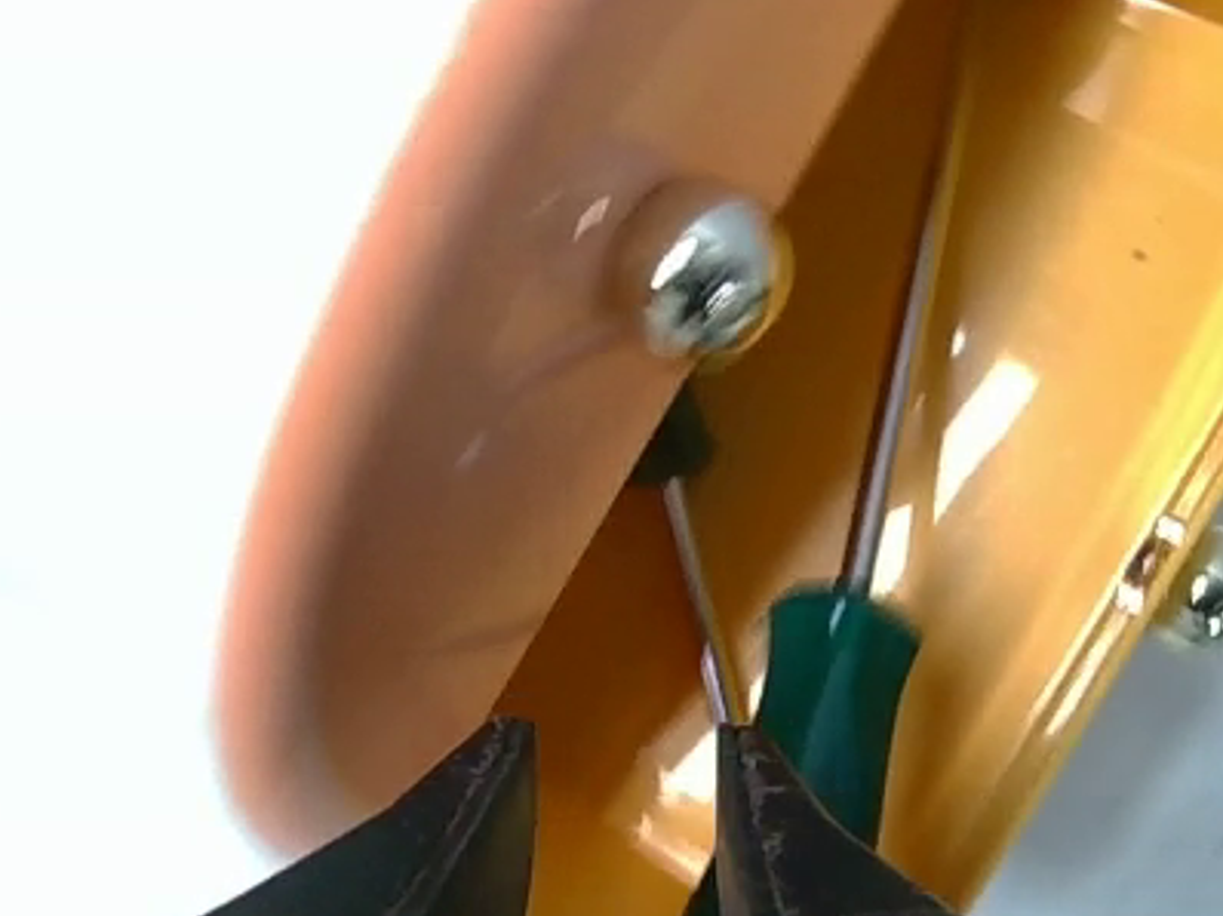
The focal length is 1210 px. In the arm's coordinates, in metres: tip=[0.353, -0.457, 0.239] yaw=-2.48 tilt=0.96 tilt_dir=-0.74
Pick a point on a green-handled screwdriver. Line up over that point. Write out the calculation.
Green-handled screwdriver: at (843, 647)
Going straight down, the gripper lands at: (823, 703)
Error right in the picture ≈ 0.023 m
Error up in the picture ≈ 0.012 m
Picture right, in the arm's axes = (cos(yaw), sin(yaw)) = (cos(-2.48), sin(-2.48)) = (-0.789, -0.614)
Picture up, in the arm's axes = (-sin(yaw), cos(yaw)) = (0.614, -0.789)
Move = error right × picture right + error up × picture up = 0.023 × (-0.789, -0.614) + 0.012 × (0.614, -0.789) = (-0.011, -0.024) m
Goal = tip + move = (0.353, -0.457) + (-0.011, -0.024) = (0.342, -0.481) m
Length of the move = √((-0.011)² + (-0.024)²) = 0.026 m
Lined up before the move (within 0.02 m)? 0.026 ≥ 0.02, so no
